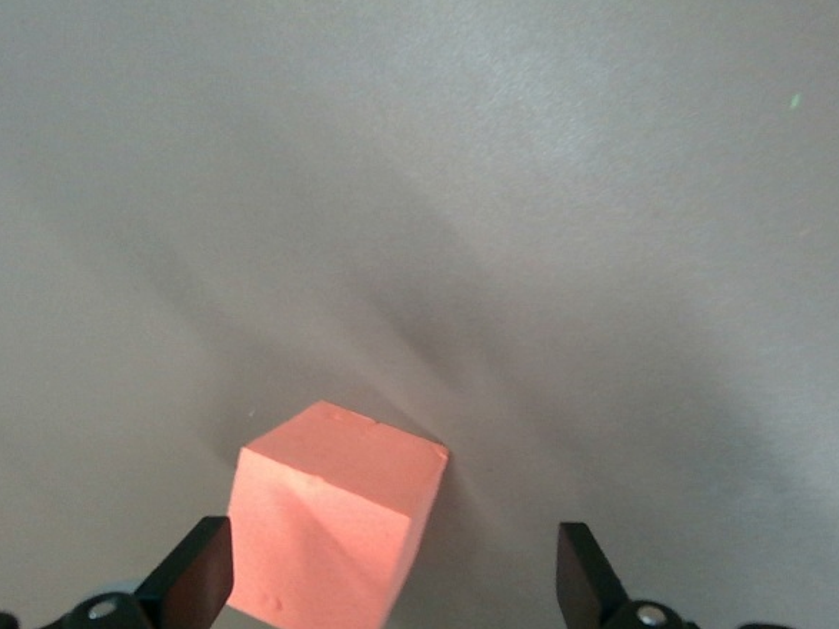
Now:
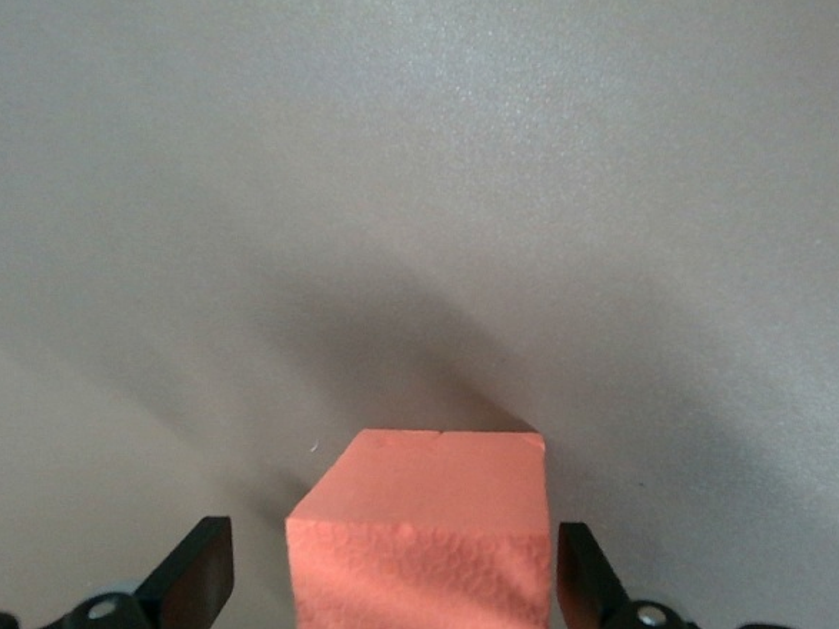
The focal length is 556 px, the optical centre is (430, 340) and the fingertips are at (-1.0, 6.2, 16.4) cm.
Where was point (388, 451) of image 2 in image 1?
[332, 423]
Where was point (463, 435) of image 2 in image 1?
[392, 430]
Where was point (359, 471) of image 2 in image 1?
[305, 430]
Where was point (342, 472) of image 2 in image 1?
[293, 427]
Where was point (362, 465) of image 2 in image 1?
[309, 427]
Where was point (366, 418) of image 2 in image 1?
[324, 393]
